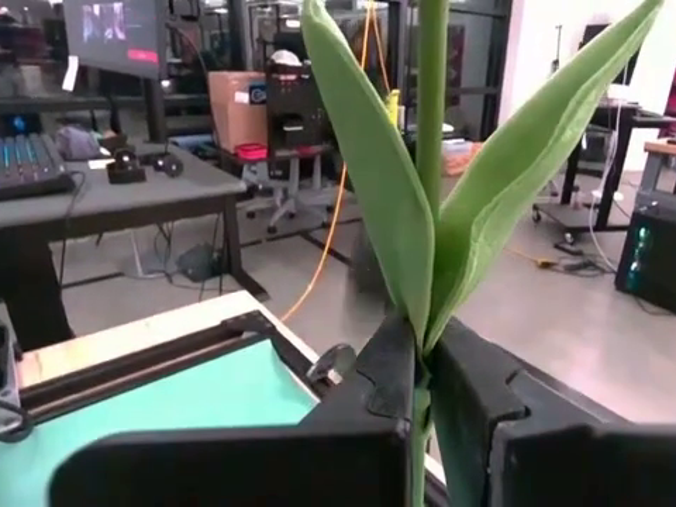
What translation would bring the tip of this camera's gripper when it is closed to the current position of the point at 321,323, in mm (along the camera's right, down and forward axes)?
(-95, 327, 2192)

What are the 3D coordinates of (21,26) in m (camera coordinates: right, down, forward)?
(-2.071, -1.502, 3.242)

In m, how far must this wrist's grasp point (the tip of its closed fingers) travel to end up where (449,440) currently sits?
0.031

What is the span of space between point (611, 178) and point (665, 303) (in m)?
1.045

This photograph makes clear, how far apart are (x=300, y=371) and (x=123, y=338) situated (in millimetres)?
271

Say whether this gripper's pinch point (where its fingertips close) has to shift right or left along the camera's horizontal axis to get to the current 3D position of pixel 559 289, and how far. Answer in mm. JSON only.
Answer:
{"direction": "right", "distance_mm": 1289}

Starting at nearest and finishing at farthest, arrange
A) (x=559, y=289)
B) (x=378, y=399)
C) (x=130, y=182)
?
(x=378, y=399), (x=130, y=182), (x=559, y=289)

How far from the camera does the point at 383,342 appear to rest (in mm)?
85

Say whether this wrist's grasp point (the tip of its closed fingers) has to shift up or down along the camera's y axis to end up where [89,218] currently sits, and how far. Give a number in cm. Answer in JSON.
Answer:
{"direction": "up", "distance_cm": 7.7}

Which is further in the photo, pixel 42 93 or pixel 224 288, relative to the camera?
pixel 42 93

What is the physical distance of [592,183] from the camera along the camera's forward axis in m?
3.699

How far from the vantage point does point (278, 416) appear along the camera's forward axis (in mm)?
534

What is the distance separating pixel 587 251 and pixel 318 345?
80.51 inches

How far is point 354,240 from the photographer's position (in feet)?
10.767

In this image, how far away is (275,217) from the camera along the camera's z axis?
11.066 ft

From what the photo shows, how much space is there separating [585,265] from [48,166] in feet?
9.463

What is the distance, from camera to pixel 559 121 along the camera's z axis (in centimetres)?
8.8

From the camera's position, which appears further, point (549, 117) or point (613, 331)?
point (613, 331)

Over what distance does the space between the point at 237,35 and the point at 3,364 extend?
3412mm

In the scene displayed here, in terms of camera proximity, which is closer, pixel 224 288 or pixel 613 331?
pixel 613 331

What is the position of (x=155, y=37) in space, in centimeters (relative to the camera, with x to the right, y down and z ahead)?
(-30.1, -36.0, 79.4)

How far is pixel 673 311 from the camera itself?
232.1cm

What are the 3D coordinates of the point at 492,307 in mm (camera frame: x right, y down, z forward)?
(832, 291, 2388)

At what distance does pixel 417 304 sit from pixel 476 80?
226.88 inches

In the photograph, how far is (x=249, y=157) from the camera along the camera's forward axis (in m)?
2.267

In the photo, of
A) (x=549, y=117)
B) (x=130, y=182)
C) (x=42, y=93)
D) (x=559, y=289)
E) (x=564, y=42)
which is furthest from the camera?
(x=564, y=42)

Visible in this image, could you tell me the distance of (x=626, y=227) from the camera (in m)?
3.111
